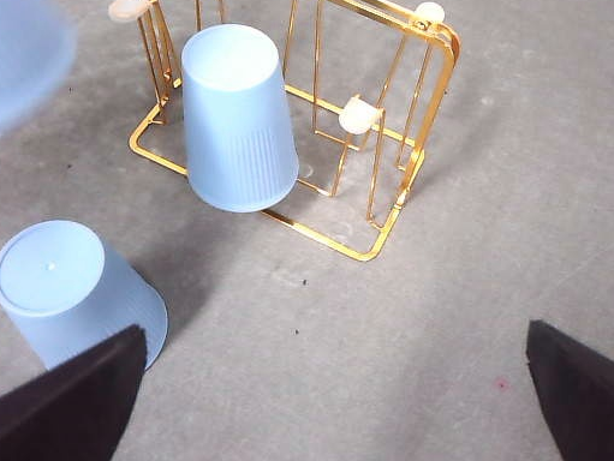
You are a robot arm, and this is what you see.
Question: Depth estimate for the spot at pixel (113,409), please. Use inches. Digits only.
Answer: 4.3

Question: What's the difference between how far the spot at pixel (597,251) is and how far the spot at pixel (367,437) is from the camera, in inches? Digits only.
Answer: 2.9

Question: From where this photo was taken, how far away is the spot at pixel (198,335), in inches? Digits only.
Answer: 15.4

